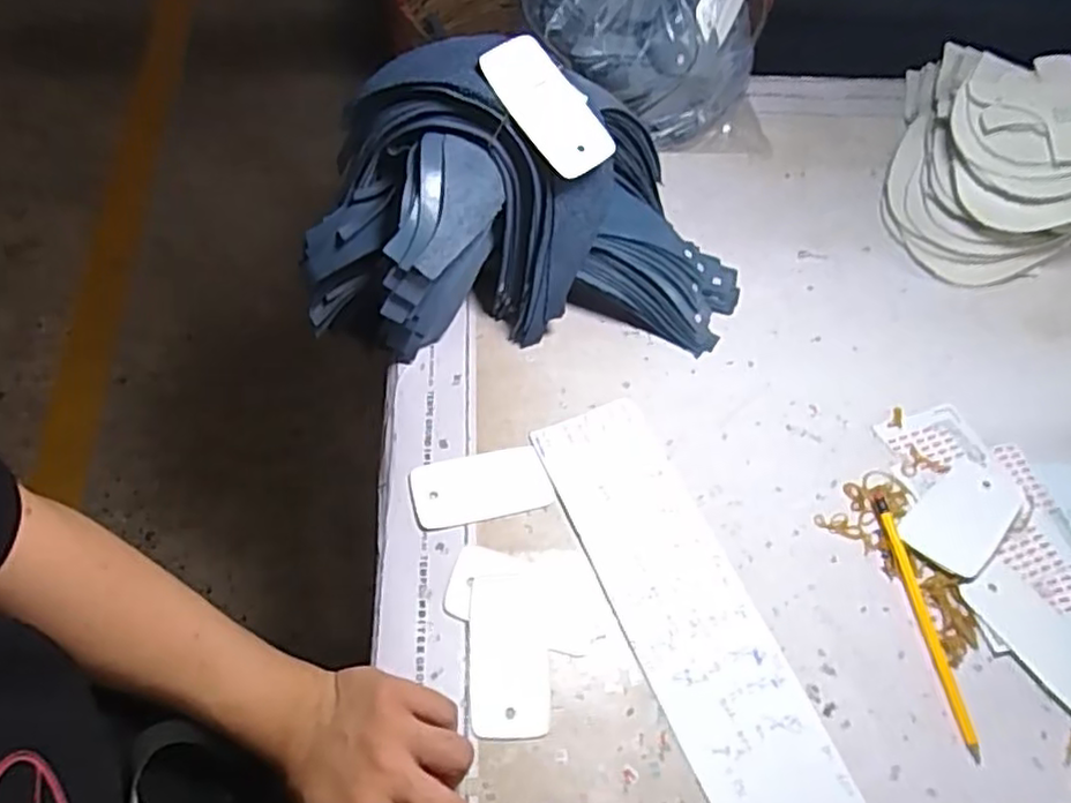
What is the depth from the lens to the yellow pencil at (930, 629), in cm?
51.3
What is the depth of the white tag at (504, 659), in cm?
49.1
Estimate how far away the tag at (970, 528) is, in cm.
55.8
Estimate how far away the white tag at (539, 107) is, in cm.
50.0
